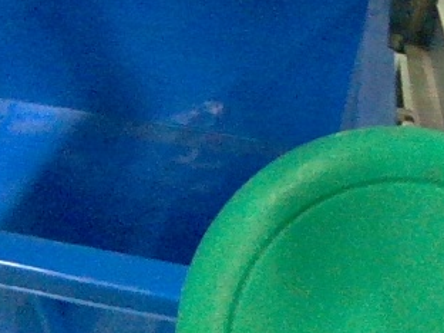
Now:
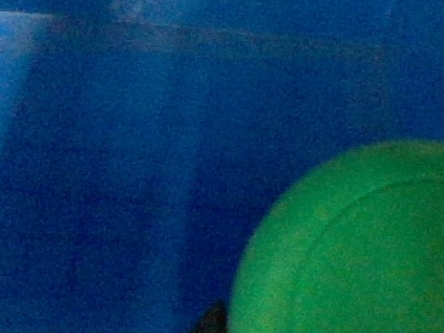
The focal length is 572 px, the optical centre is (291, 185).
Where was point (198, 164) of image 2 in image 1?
[171, 215]
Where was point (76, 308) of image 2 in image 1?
hidden
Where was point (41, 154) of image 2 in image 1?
[58, 196]
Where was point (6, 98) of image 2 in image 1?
[43, 160]
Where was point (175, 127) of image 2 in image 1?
[161, 190]
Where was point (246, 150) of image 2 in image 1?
[210, 210]
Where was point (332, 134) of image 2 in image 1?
hidden
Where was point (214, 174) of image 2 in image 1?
[181, 223]
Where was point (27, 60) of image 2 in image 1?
[65, 138]
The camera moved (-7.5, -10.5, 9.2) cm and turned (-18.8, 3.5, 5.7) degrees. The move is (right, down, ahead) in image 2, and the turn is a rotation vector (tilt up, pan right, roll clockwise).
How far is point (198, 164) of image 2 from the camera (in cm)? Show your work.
Match in image 1: (171, 215)
Lens distortion: small
Corrected for the turn = (171, 215) rotated by (18.8, -3.5, -5.7) degrees = (123, 37)
Disparity in y = 37 - 164 = -127 px
Pixels from centre = 37 - 185 = -148 px
Depth = (focal length * move down - pixels from centre * move ahead) / disparity = (572 * (-10.5) - (-148) * 9.2) / (-127) = (-6006 - (-1361.6)) / (-127) = -4644.4 / (-127) = 36.6 cm
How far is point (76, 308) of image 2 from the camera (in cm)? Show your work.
Match in image 1: hidden, so can't triangulate
Depth ~ 31.1 cm
